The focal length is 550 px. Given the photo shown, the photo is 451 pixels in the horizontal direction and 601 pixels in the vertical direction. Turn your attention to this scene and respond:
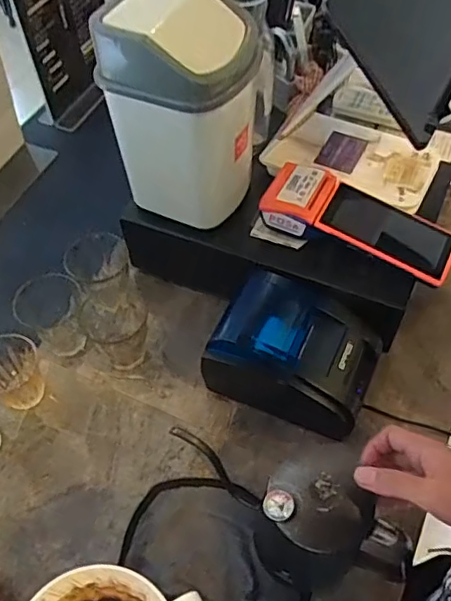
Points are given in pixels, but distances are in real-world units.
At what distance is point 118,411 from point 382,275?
34.1 centimetres

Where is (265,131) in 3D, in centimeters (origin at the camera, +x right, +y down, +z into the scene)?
(5.2, -21.9, 75.4)

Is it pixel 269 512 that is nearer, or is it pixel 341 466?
pixel 269 512

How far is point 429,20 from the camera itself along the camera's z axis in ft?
2.677

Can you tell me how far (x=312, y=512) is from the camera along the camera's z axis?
0.430 m

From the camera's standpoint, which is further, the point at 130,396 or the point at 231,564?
the point at 130,396

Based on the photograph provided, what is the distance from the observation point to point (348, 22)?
2.802 feet

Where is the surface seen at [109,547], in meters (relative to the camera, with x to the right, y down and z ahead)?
(-0.119, 0.254, 0.546)

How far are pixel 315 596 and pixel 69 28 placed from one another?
2.845ft

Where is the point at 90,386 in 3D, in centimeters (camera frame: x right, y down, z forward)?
(-16.3, 10.6, 66.4)

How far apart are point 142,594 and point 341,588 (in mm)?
249

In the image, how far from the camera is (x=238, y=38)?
1.878 ft

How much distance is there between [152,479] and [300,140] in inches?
17.78

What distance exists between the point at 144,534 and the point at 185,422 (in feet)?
0.433

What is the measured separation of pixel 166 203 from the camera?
26.11 inches

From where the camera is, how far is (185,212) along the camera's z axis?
66.1cm

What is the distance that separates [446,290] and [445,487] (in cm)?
36.5

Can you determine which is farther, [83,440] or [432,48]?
[432,48]

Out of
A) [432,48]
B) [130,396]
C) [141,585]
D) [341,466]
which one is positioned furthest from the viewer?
[432,48]

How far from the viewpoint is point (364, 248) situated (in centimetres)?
61.4

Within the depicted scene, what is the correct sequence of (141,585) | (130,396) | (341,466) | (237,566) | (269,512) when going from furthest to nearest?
(130,396) > (341,466) > (237,566) > (269,512) > (141,585)

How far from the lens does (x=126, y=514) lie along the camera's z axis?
569 mm

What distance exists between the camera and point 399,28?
0.852 meters
